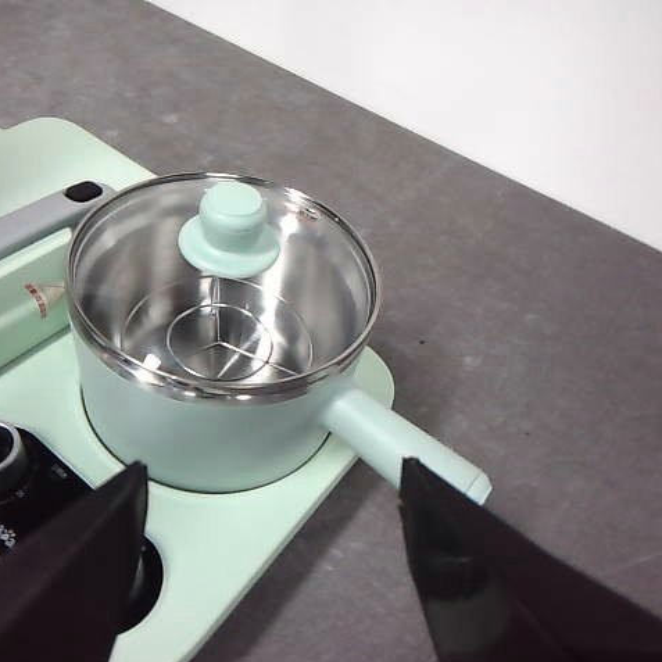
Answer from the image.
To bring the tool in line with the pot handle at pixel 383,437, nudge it right.
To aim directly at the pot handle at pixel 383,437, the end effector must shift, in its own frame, down.
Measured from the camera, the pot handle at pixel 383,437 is 29.6 cm away.
